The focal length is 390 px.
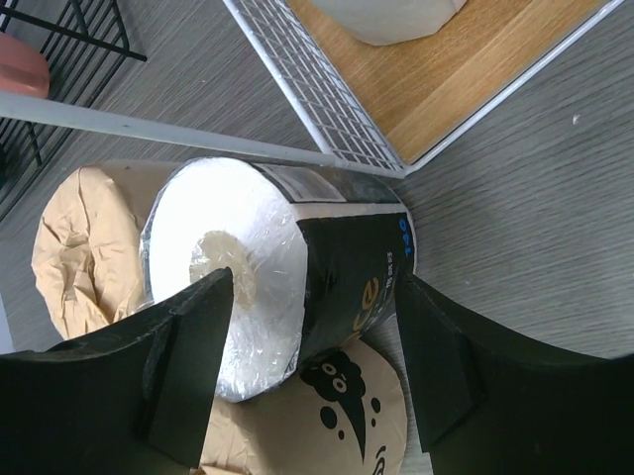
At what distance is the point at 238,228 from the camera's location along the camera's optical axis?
147 millimetres

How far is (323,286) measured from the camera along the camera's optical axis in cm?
13.7

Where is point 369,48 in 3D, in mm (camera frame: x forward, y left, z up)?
(212, -28, 103)

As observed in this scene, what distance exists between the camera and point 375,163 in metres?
0.181

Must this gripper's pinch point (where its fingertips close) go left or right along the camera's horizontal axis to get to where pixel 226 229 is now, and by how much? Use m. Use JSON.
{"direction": "left", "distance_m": 0.033}

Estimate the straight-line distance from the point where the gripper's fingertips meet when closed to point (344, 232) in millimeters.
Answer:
24

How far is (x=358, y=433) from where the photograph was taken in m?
0.180

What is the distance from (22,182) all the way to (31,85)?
0.166m

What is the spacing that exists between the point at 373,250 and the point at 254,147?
0.248 feet

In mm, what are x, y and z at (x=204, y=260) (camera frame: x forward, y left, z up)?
(165, 49, -10)

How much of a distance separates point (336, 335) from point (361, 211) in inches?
2.10

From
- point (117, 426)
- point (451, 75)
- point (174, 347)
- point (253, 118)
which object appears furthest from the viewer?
point (253, 118)

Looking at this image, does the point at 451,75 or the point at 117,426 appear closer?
the point at 117,426

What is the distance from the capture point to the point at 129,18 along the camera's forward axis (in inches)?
13.50

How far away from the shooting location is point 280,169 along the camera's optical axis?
0.491 ft

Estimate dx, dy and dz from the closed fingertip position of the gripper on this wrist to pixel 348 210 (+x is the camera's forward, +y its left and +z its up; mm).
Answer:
(10, -15, 29)

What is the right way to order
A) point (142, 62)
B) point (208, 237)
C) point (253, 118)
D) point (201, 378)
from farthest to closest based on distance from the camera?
point (142, 62) → point (253, 118) → point (208, 237) → point (201, 378)

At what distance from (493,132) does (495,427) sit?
162 mm

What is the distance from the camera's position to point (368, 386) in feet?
0.670

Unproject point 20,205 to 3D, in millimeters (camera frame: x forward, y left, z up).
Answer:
(506, 393, 42)

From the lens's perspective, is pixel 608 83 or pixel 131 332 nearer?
pixel 131 332

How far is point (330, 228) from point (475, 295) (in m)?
0.105

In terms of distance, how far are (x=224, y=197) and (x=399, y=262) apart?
0.295ft

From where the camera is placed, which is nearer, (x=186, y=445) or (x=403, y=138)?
(x=186, y=445)

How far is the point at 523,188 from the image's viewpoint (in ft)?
0.614

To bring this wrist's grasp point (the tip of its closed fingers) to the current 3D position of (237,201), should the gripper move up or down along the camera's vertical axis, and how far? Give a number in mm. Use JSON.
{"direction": "up", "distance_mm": 31}

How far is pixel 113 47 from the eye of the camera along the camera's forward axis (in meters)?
0.314
